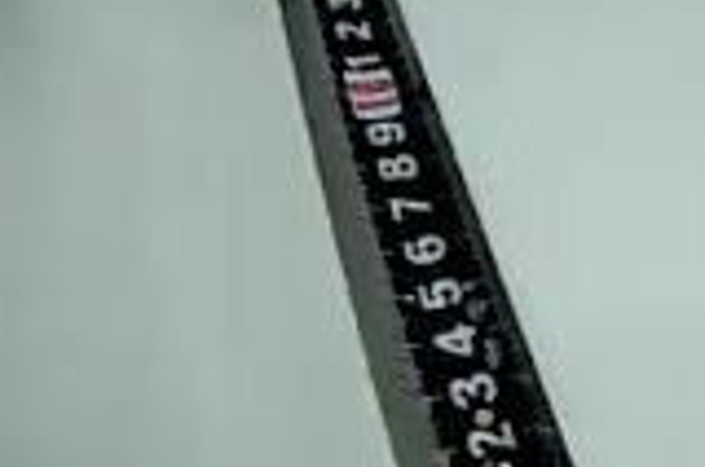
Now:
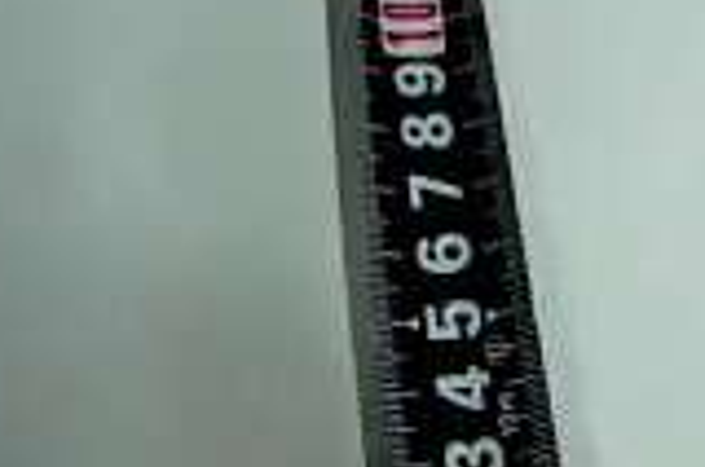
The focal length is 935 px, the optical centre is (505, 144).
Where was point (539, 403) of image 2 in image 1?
[517, 340]
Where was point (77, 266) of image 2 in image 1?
[117, 322]
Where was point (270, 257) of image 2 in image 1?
[280, 291]
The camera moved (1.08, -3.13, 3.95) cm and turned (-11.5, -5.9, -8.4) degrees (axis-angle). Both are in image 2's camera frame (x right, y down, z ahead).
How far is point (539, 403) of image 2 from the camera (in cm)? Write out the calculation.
Same point in image 1: (517, 340)
Lens distortion: small
Corrected for the turn = (517, 340) rotated by (11.5, 5.9, 8.4) degrees = (598, 157)
Shift in y = 157 - 403 = -246 px
Pixels from centre = 157 - 144 = 13 px
Depth = (focal length * move down - pixels from centre * move ahead) / shift = (935 * (-3.13) - 13 * 3.95) / (-246) = (-2926.55 - 51.35) / (-246) = -2977.9 / (-246) = 12.1 cm
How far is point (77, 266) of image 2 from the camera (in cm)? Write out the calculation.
Same point in image 1: (117, 322)
Lens distortion: too large to triangulate
Depth by eye: about 14.6 cm
